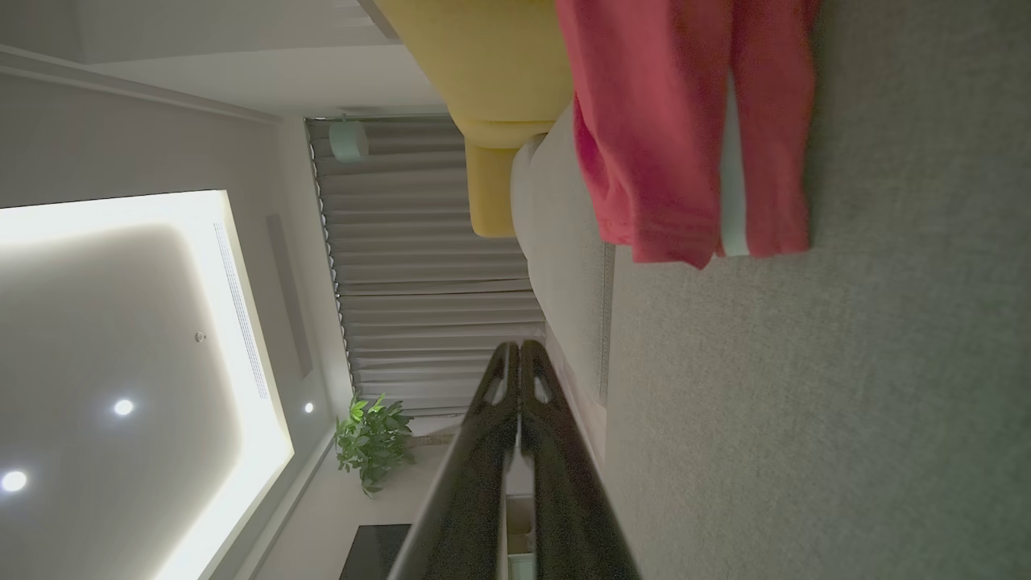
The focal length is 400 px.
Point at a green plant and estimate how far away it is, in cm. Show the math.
Location: (375, 440)
Endpoints: (372, 403), (377, 490)
Size in pixels = √((377 − 372)² + (490 − 403)²) = 87 px
Real size ≈ 72.2 cm
Depth = focal length × real size / size in pixels = 400 × 72.2 / 87 = 332.0 cm
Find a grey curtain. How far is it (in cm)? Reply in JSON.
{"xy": [436, 265], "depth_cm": 364.8}
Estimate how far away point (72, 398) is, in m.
1.801
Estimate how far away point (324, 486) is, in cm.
334.9
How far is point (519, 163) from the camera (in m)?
2.003
